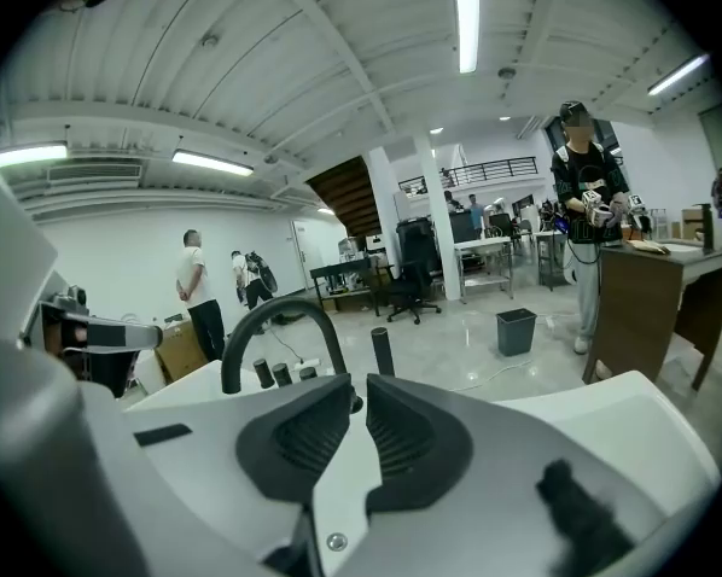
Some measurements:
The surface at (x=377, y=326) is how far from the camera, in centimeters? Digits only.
232.9

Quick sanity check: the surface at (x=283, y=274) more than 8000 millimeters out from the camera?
No.

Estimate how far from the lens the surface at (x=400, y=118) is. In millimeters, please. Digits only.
2205

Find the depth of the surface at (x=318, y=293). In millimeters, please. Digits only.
3032

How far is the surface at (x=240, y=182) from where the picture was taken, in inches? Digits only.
116.3

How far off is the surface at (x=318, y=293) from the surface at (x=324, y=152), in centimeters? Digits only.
257.0

